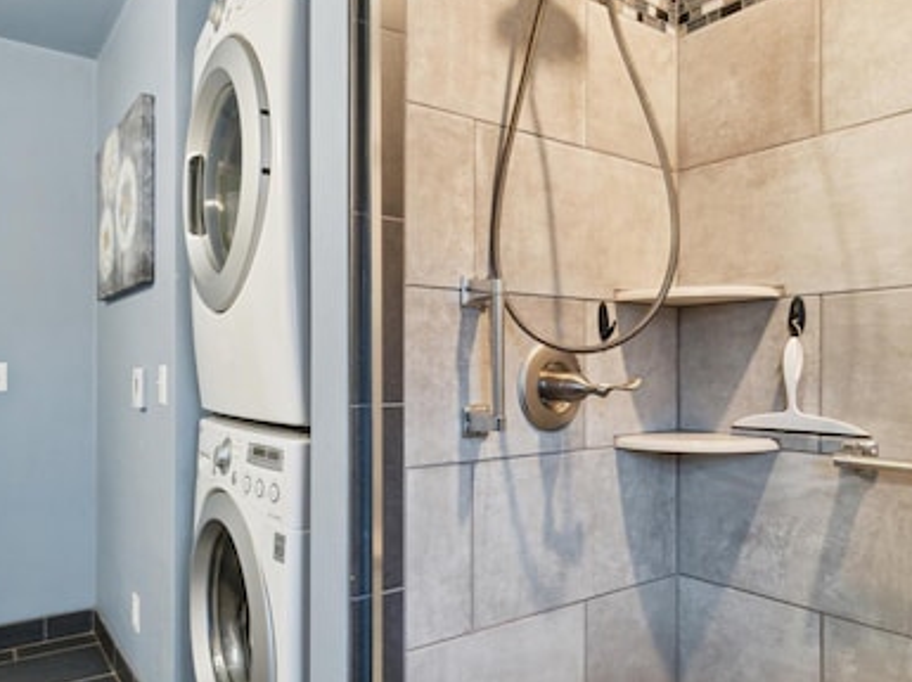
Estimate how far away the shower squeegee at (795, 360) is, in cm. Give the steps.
Endpoints: (800, 296), (800, 435)
Physical span ~ 27.2 cm
Span in pixels = 435 - 296 = 139 px
Focal length ~ 650 px
Depth = focal length * physical span / span in pixels = 650 * 27.2 / 139 = 127.2 cm
